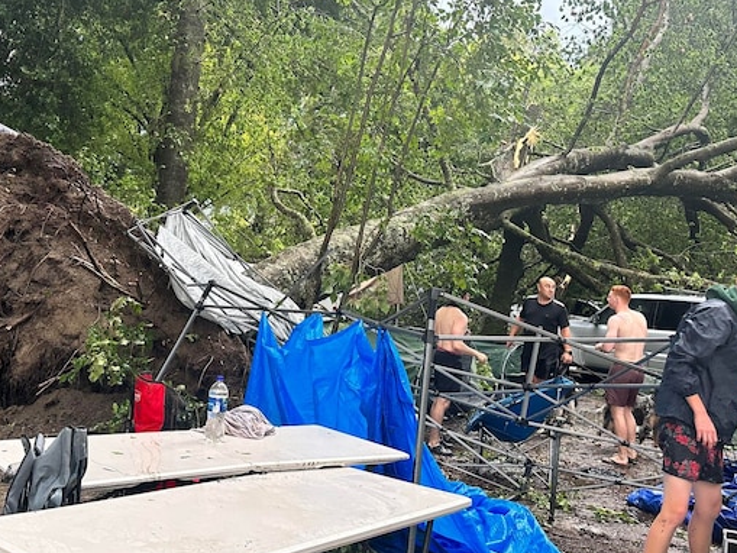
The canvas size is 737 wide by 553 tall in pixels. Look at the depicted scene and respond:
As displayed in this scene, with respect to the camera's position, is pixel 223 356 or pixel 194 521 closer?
pixel 194 521

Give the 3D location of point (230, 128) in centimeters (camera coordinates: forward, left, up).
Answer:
(1363, 235, 252)

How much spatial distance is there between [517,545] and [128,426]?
299cm

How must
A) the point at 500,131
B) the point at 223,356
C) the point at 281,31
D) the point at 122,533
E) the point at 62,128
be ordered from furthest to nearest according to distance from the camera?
1. the point at 62,128
2. the point at 281,31
3. the point at 500,131
4. the point at 223,356
5. the point at 122,533

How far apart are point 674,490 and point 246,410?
239 centimetres

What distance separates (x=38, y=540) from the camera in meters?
2.54

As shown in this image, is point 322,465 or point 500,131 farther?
point 500,131

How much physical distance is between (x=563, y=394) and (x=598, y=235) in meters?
8.17

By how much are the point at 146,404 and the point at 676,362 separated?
318 cm

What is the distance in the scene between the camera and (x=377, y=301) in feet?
26.4

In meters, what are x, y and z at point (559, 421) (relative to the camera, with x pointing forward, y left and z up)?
(8.74, -2.02, -1.55)

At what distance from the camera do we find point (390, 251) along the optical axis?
9192 millimetres

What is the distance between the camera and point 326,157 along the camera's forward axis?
829 cm

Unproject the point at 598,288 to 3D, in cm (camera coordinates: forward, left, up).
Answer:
(1219, -338, -19)

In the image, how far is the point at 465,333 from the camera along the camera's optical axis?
7.82 metres

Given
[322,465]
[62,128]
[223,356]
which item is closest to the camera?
[322,465]

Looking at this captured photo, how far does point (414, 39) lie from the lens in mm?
7578

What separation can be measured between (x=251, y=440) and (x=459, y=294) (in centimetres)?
634

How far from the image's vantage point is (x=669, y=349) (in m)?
4.65

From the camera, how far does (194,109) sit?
1179 centimetres

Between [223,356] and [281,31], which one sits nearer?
[223,356]

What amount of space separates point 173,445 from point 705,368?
288cm

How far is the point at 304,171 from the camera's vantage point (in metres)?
9.19
